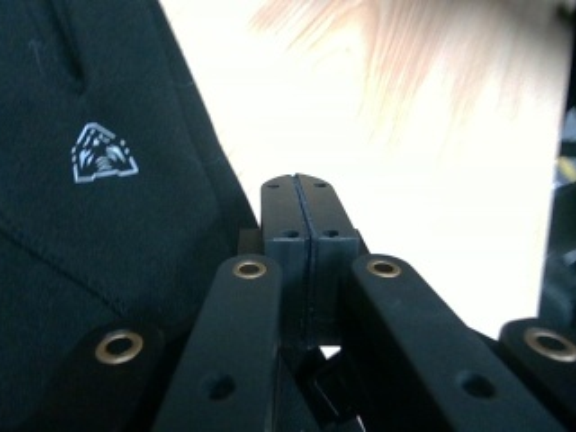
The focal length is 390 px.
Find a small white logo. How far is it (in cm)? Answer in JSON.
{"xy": [103, 153], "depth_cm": 10.2}
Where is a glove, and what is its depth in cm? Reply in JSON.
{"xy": [20, 234], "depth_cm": 9.0}
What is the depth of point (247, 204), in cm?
11.2
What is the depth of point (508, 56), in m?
0.210
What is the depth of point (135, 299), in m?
0.096
